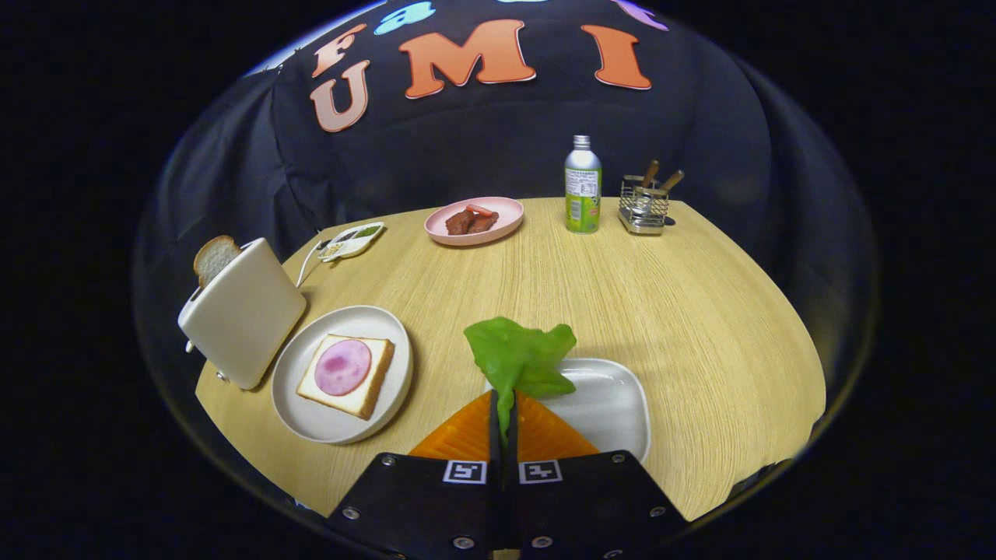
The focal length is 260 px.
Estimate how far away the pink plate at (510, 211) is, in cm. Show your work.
Physical span ≈ 20.1 cm
Opposite edges: (426, 231), (523, 211)
Span in pixels = sqrt((523 - 426)^2 + (231 - 211)^2) = 99 px
Distance = focal length * physical span / span in pixels = 260 * 20.1 / 99 = 52.8 cm
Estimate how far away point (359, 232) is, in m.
0.554
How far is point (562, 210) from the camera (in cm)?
52.8
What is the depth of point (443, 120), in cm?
53.6
